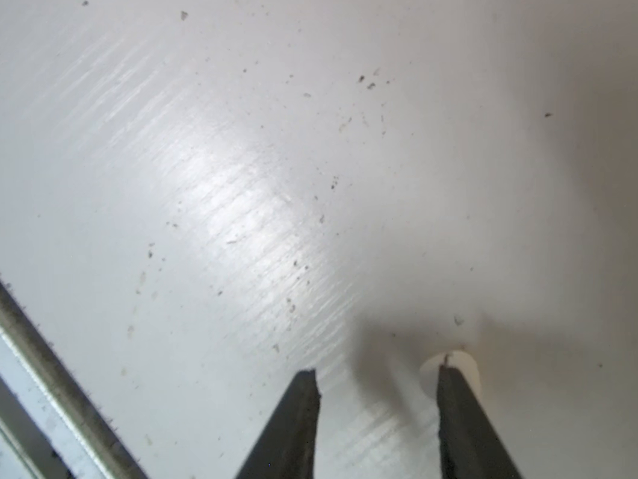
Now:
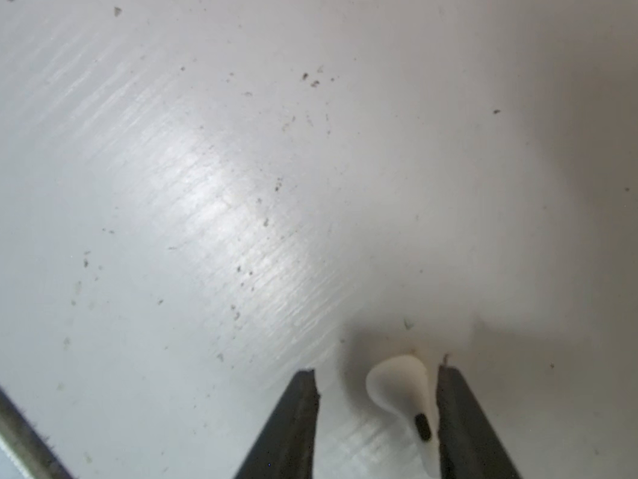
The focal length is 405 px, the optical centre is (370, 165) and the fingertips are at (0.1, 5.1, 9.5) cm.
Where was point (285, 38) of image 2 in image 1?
[343, 42]
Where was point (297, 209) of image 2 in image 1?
[351, 207]
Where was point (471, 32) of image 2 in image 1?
[523, 38]
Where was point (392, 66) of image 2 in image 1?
[445, 70]
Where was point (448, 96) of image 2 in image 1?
[499, 99]
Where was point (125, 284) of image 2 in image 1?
[187, 275]
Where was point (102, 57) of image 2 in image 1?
[169, 59]
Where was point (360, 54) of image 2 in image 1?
[415, 58]
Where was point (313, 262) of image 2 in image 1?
[366, 258]
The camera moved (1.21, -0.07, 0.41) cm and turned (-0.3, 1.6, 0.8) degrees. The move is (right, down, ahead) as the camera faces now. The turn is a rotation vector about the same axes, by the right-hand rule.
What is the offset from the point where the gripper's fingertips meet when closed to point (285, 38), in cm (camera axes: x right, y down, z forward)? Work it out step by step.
Match in image 1: (343, 42)
Lens distortion: small
With the camera's turn undone = (343, 42) rotated by (0.3, -1.6, -0.8) degrees = (330, 40)
Disparity in x = 330 - 285 = 45 px
Pixels from centre = 330 - 370 = -40 px
Depth = (focal length * move right - pixels from centre * move ahead) / disparity = (405 * 1.21 - (-40) * 0.41) / 45 = (490.05 - (-16.4)) / 45 = 506.45 / 45 = 11.3 cm
Right of the camera: about -2.3 cm
Down from the camera: about -3.3 cm
Offset = (right, down, depth) - fingertips = (-2.3, -3.3, 11.3) - (0.1, 5.1, 9.5) = (-2.4, -8.4, 1.8) cm
Would the fingertips close on that exact spot? no
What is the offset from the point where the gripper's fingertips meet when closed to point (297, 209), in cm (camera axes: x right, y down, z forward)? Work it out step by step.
Match in image 1: (351, 207)
Lens distortion: small
With the camera's turn undone = (351, 207) rotated by (0.3, -1.6, -0.8) degrees = (340, 205)
Disparity in x = 340 - 297 = 43 px
Pixels from centre = 340 - 370 = -30 px
Depth = (focal length * move right - pixels from centre * move ahead) / disparity = (405 * 1.21 - (-30) * 0.41) / 43 = (490.05 - (-12.3)) / 43 = 502.35 / 43 = 11.7 cm
Right of the camera = (x - centre x) * depth / focal length = (297 - 370) * 11.7 / 405 = -2.1 cm
Down from the camera = (y - centre y) * depth / focal length = (209 - 165) * 11.7 / 405 = 1.3 cm
Offset = (right, down, depth) - fingertips = (-2.1, 1.3, 11.7) - (0.1, 5.1, 9.5) = (-2.2, -3.8, 2.2) cm
Would the fingertips close on that exact spot? no
